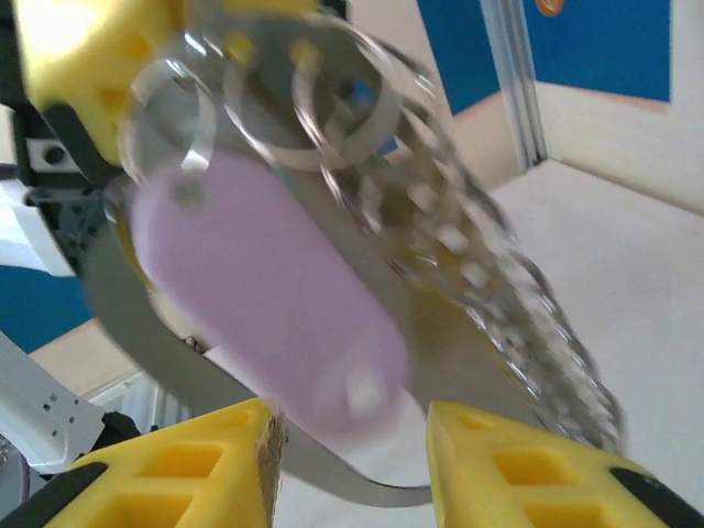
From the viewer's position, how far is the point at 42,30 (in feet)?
0.21

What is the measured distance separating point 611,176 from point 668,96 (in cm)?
17.4

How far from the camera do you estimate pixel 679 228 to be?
527 millimetres

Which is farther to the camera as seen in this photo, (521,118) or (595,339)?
(521,118)

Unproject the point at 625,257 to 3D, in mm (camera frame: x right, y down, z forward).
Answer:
(338, -7, 526)

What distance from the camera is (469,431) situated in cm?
7.5

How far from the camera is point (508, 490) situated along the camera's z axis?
2.31 inches

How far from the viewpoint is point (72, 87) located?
6.7 centimetres

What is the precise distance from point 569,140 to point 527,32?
0.18m

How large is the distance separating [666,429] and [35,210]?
0.49 meters

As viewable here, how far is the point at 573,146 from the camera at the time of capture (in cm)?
71.6

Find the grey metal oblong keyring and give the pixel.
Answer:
(466, 361)

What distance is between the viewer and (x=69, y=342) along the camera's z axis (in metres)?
0.74

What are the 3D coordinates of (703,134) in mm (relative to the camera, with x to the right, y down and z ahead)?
(405, -148, 491)

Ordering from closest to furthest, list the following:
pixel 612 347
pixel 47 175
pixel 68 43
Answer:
pixel 68 43 → pixel 47 175 → pixel 612 347

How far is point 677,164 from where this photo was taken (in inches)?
21.36

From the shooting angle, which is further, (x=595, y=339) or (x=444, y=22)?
(x=444, y=22)

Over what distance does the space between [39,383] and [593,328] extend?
0.57 m
